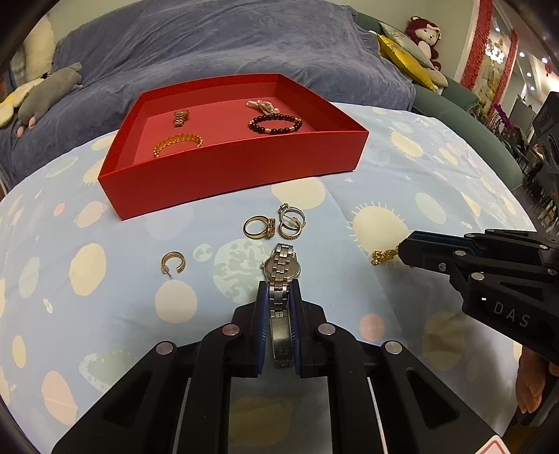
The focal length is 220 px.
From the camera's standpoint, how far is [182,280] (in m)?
0.131

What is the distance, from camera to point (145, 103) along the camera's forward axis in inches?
9.79

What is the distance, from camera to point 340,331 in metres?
0.076

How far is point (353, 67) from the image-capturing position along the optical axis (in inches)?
29.44

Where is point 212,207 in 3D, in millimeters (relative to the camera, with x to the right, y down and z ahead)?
(-56, -23, 171)

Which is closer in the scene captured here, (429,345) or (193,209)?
(429,345)

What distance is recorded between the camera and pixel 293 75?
2.189 feet

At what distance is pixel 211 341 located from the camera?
0.070 metres

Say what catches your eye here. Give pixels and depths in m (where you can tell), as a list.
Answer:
- gold hoop earring [173,263]
- dark bead bracelet [275,124]
- red tray [230,174]: 0.166 m
- blue sofa [209,45]
- gold bangle [178,143]
- silver watch [281,269]: 0.138 m

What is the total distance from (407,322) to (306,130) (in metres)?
0.250

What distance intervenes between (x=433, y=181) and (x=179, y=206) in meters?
0.310

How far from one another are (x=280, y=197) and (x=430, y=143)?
1.238 ft

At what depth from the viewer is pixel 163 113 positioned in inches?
10.93

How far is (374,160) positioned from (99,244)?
0.309 meters

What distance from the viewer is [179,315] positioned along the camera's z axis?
0.383ft

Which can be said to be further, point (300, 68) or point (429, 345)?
point (300, 68)

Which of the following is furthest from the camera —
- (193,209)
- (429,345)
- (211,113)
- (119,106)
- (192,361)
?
(119,106)

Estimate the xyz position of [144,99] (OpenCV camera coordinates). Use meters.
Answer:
(-0.216, -0.216, 0.243)
